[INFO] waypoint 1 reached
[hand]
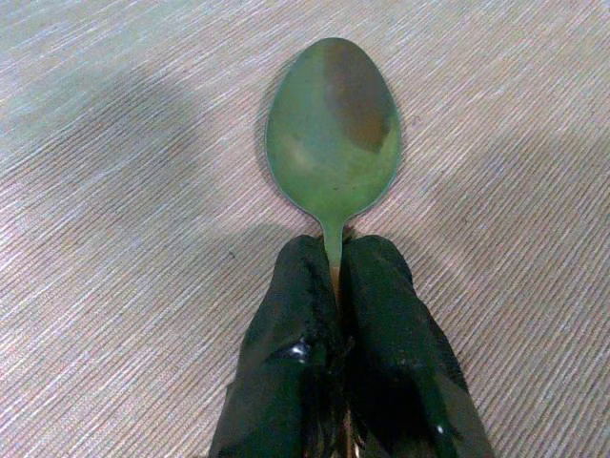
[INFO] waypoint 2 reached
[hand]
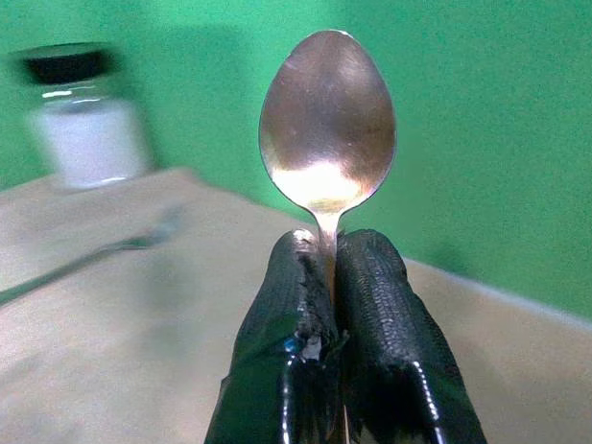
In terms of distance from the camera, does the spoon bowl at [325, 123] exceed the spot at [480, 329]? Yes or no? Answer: No.
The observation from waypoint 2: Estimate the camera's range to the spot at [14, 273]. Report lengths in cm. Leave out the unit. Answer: 33.6
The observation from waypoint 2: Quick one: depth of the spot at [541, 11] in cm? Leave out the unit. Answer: 19.4
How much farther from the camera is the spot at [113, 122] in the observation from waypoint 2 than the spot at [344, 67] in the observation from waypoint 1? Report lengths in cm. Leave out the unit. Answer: 30.0
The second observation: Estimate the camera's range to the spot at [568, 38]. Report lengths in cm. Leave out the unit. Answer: 19.2
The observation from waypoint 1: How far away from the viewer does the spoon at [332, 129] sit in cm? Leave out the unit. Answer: 11.8
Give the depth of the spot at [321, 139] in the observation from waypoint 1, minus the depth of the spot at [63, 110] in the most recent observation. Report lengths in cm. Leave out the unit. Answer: -28.6
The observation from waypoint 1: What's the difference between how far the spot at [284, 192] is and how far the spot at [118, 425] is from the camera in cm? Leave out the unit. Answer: 2.8
